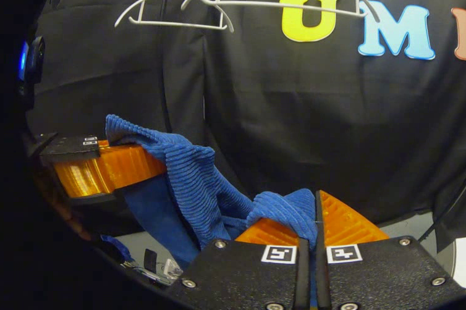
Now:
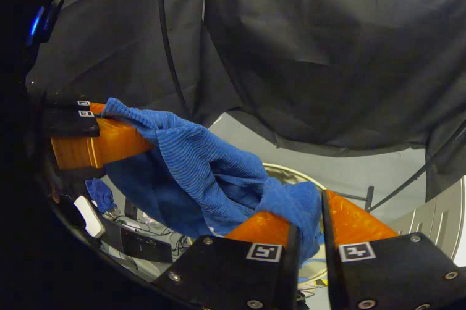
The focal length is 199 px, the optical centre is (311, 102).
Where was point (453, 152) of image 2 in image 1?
[459, 209]
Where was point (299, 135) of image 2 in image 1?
hidden
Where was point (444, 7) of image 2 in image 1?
[428, 89]
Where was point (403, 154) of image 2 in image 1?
[410, 221]
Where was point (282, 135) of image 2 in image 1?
hidden
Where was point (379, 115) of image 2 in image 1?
[382, 197]
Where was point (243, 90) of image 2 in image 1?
[249, 186]
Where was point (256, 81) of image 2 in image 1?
[260, 178]
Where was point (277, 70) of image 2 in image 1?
[280, 169]
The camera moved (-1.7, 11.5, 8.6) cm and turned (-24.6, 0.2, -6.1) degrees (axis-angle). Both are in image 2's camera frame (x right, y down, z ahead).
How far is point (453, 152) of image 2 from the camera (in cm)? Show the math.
In image 1: (459, 209)
Lens distortion: too large to triangulate
Estimated depth ~ 94.6 cm
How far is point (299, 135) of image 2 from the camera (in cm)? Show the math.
In image 1: hidden, so can't triangulate
Estimated depth ~ 116.4 cm
